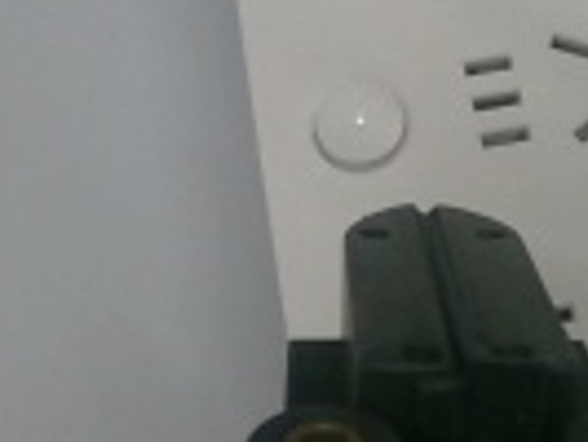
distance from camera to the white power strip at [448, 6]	0.16 metres
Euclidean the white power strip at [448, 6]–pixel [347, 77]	0.02 metres
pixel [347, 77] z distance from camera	0.15 metres
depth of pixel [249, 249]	0.18 metres
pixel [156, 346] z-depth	0.18 metres
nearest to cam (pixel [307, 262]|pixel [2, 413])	pixel [307, 262]
